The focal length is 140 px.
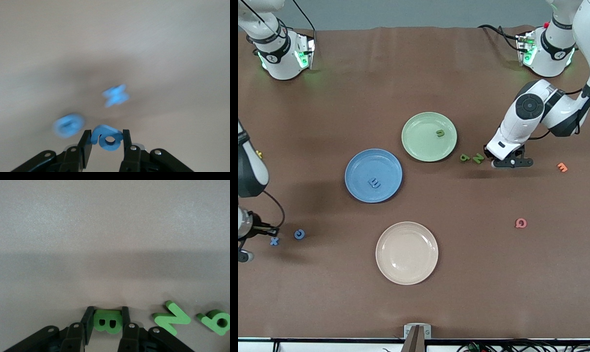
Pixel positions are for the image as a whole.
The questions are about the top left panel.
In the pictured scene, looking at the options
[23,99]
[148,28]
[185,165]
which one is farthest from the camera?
[23,99]

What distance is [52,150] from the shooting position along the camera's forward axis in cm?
22.8

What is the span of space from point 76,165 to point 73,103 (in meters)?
0.130

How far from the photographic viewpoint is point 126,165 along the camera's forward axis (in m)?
0.088

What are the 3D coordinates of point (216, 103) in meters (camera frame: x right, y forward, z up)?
(0.153, 0.209, -0.027)

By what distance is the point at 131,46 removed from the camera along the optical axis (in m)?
0.193

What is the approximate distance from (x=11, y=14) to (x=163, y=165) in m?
0.247

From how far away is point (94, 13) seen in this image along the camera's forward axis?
0.184m

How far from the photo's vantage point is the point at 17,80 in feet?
0.669

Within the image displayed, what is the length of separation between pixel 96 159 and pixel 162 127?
4.73 inches

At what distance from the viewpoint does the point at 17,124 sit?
219mm

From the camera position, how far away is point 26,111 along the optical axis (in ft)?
0.703

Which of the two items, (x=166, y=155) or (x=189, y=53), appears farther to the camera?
(x=189, y=53)

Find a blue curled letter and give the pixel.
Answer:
(108, 139)

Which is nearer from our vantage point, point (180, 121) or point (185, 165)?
point (185, 165)

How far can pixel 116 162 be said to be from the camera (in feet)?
0.759

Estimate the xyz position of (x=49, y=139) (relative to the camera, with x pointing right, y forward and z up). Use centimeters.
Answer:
(-10.8, 22.4, -8.6)

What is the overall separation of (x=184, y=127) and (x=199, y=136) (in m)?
0.031
